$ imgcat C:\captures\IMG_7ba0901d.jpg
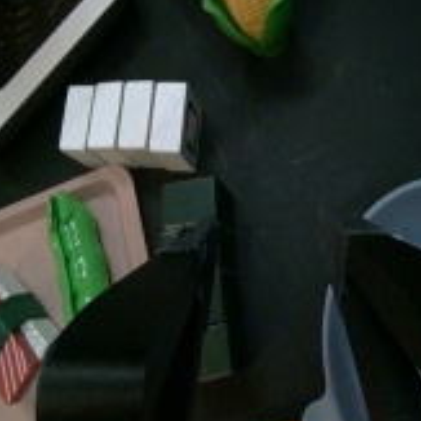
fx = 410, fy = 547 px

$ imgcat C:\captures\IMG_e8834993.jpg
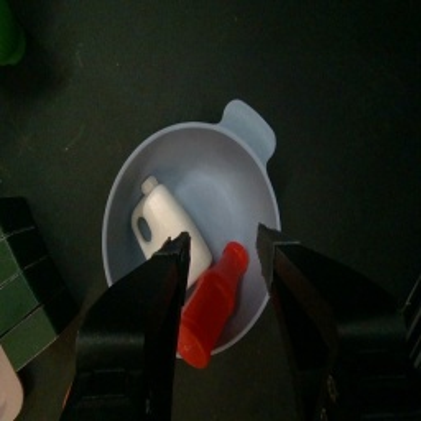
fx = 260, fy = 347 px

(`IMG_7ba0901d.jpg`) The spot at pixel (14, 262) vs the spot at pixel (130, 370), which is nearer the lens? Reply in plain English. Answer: Going with the spot at pixel (130, 370).
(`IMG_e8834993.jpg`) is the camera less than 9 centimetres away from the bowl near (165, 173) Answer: no
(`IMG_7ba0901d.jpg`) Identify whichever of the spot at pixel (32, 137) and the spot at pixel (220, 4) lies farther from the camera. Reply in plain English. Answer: The spot at pixel (32, 137) is the farther one.
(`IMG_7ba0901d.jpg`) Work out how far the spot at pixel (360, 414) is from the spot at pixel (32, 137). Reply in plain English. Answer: About 28.0 centimetres, straight-line.
